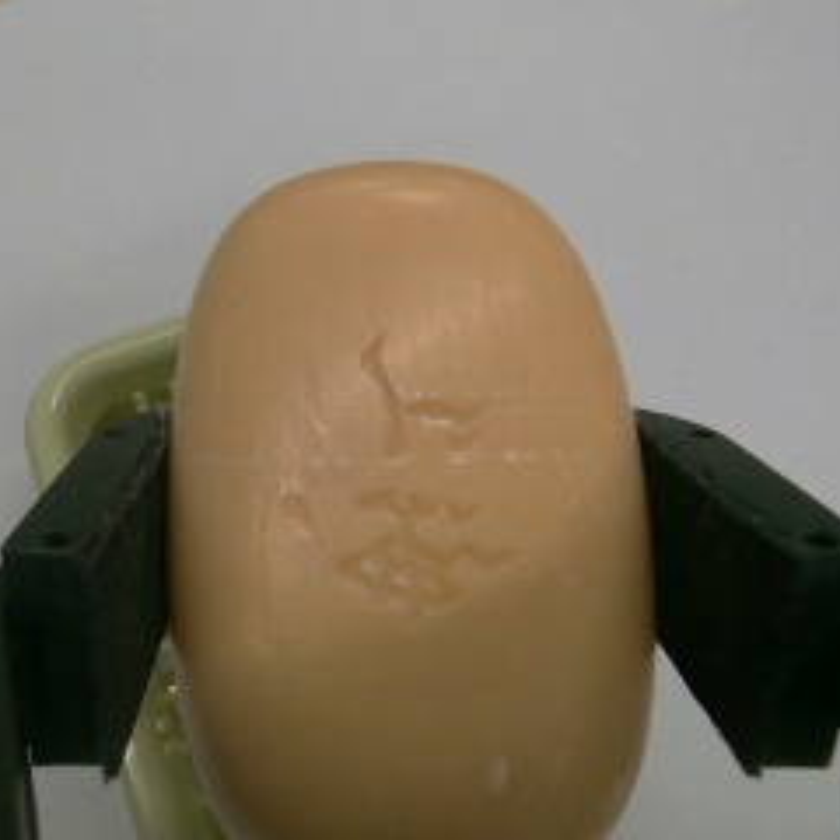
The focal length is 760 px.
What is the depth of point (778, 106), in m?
0.257
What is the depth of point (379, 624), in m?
0.072
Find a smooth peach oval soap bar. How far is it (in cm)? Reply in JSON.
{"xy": [414, 582], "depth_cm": 7.3}
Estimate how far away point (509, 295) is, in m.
0.083
